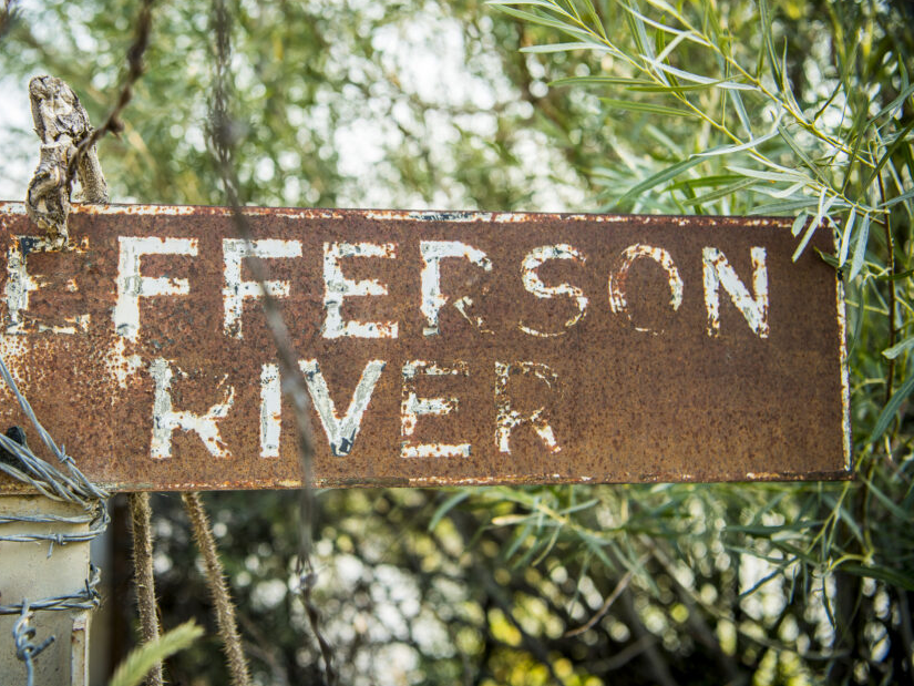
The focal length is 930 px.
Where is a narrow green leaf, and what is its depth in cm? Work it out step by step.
Location: (598, 82)
Endpoints: (548, 82), (655, 85)
Size in pixels = √((655 - 548)² + (85 - 82)²) = 107 px
Real size ≈ 7.7 cm
Depth = focal length · real size / size in pixels = 930 · 7.7 / 107 = 66.9 cm
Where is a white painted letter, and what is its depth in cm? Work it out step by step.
Location: (145, 283)
Endpoints: (114, 329), (168, 237)
Size in pixels = √((168 - 114)² + (329 - 237)²) = 107 px
Real size ≈ 6.6 cm
Depth = focal length · real size / size in pixels = 930 · 6.6 / 107 = 57.4 cm
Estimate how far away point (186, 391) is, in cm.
57.4
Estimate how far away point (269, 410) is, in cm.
57.9
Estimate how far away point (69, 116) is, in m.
0.543
